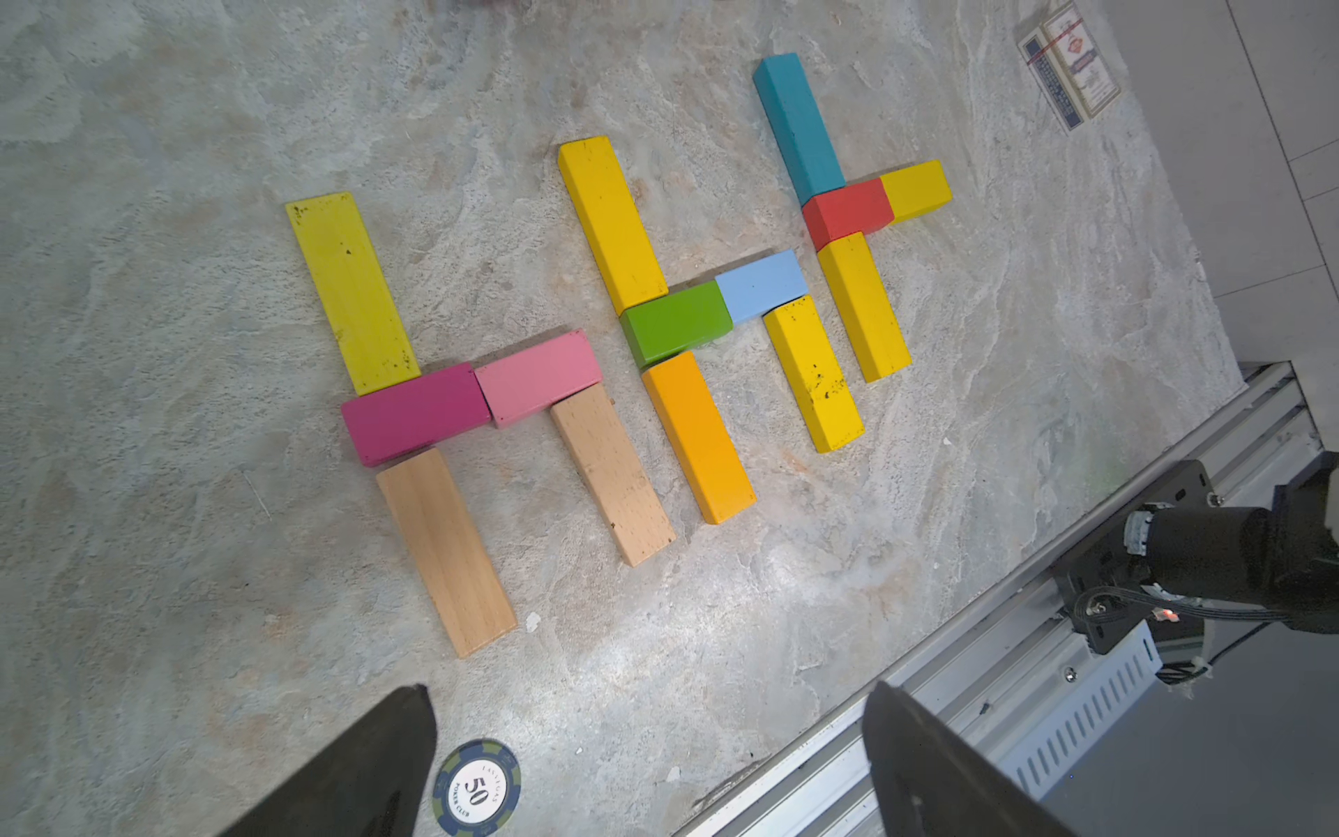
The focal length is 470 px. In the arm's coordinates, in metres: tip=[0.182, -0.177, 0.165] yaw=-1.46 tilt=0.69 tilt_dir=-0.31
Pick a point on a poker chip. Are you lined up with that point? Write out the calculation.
Poker chip: pixel (476, 788)
Going straight down, the gripper lands at: (554, 590)
Error right in the picture ≈ -0.033 m
Error up in the picture ≈ -0.083 m
Picture right, in the arm's axes = (cos(yaw), sin(yaw)) = (cos(-1.46), sin(-1.46)) = (0.111, -0.994)
Picture up, in the arm's axes = (-sin(yaw), cos(yaw)) = (0.994, 0.111)
Move = error right × picture right + error up × picture up = -0.033 × (0.111, -0.994) + (-0.083) × (0.994, 0.111) = (-0.086, 0.024) m
New position = tip + move = (0.182, -0.177) + (-0.086, 0.024) = (0.096, -0.153) m
Distance to move = √((-0.086)² + 0.024²) = 0.089 m
Lined up (within 0.02 m)? 0.089 ≥ 0.02, so no
